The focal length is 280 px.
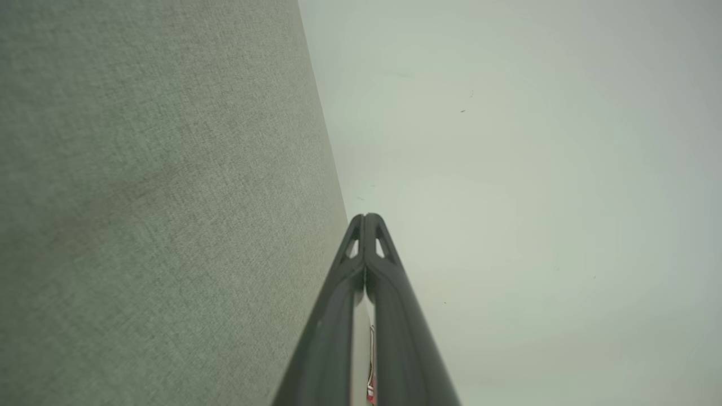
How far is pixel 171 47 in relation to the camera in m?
0.157

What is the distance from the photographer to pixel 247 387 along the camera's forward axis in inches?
7.91

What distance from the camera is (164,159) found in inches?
5.84

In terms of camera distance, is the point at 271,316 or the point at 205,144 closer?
the point at 205,144

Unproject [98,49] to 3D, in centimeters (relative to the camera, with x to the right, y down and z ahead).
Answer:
(-12.1, -7.6, 11.7)

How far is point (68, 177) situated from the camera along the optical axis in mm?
106

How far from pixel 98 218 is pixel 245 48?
0.187 metres

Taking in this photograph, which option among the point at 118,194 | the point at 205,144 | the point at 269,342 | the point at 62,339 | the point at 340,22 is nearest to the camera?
the point at 62,339

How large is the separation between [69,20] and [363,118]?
0.436m

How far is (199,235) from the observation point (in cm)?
16.9

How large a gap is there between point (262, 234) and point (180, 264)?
0.082 metres

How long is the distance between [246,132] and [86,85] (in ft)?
0.379

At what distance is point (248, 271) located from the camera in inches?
8.32

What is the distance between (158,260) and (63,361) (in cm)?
5.6

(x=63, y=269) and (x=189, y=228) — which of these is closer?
(x=63, y=269)

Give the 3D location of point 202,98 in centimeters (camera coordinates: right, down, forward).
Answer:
(-10.7, -7.8, 17.9)

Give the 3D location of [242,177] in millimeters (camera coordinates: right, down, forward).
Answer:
(-94, -30, 214)

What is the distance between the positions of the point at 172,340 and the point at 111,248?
0.060 m

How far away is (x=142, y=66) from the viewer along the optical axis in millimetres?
138

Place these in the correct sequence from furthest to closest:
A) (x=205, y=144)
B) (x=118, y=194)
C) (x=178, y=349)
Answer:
(x=205, y=144)
(x=178, y=349)
(x=118, y=194)

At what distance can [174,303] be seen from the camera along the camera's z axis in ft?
0.488

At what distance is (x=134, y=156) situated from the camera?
0.434 feet

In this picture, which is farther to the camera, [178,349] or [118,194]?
[178,349]
